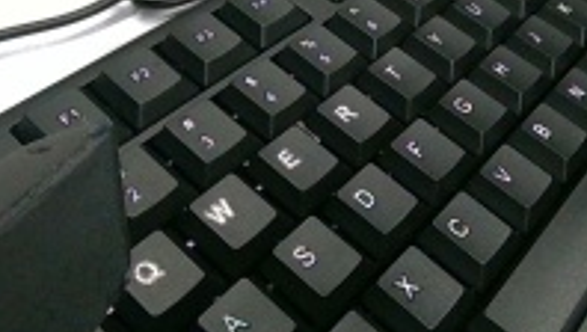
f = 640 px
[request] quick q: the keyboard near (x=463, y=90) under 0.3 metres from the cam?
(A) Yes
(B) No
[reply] A
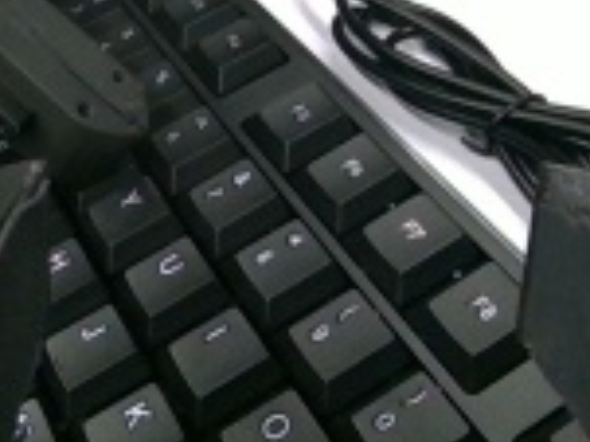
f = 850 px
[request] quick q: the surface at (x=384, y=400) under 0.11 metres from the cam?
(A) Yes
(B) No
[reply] B
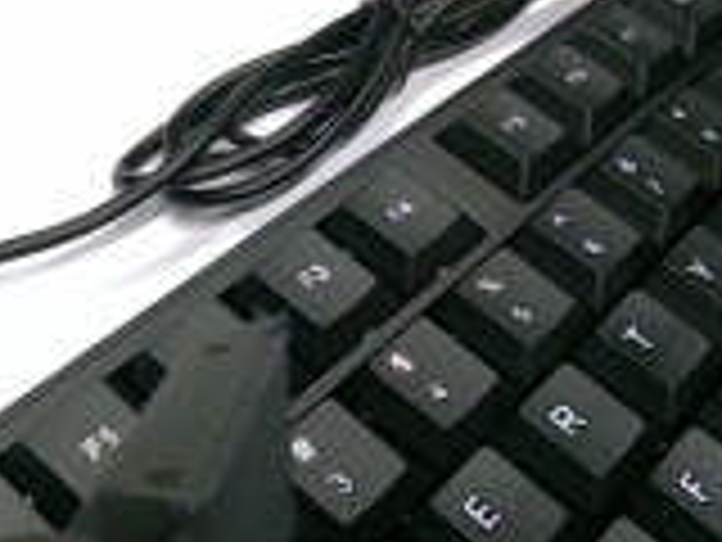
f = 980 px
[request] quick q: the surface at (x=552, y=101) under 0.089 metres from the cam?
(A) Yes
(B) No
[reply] B
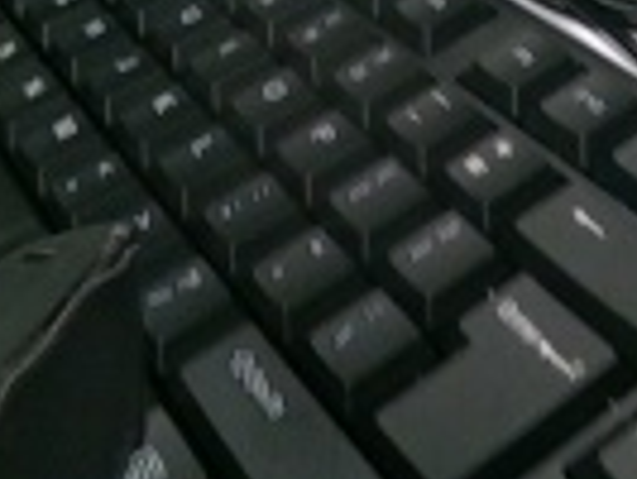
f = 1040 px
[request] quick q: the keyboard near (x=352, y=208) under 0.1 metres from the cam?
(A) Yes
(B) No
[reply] B
